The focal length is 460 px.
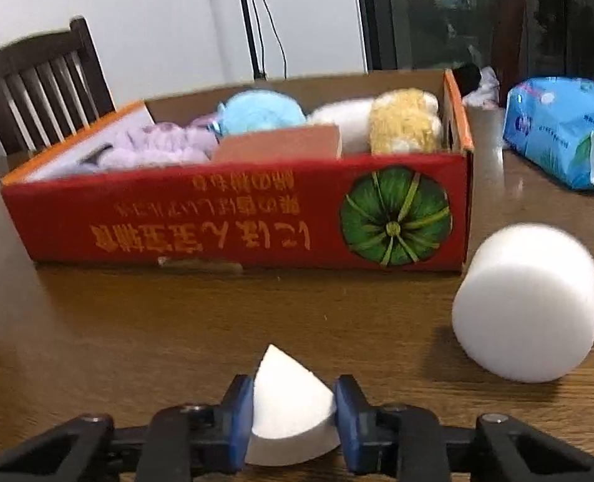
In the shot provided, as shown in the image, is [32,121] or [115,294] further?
[32,121]

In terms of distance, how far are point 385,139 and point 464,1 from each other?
1.693 metres

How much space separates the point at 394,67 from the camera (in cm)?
177.0

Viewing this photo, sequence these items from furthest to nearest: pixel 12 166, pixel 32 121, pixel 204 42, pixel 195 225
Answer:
1. pixel 204 42
2. pixel 32 121
3. pixel 12 166
4. pixel 195 225

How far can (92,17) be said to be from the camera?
109.3 cm

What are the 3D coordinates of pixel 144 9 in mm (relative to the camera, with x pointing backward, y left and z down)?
(-1317, 488, -759)

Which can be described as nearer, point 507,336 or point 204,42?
point 507,336

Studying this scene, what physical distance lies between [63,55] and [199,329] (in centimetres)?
102.7

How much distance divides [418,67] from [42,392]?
1916 millimetres

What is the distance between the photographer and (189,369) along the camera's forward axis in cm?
21.0

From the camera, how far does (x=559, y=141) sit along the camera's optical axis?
0.318 m

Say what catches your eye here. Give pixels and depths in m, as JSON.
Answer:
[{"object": "foam cylinder", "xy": [527, 305], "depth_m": 0.153}, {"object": "white foam wedge", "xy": [290, 417], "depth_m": 0.140}]

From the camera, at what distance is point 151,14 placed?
1356mm

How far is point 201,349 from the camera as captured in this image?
8.72 inches

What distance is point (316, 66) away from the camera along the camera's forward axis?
1.756m

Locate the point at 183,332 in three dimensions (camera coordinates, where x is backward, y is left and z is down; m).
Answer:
(-0.234, 0.059, 0.047)

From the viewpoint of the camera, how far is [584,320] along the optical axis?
145 millimetres

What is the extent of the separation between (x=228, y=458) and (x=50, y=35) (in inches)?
44.60
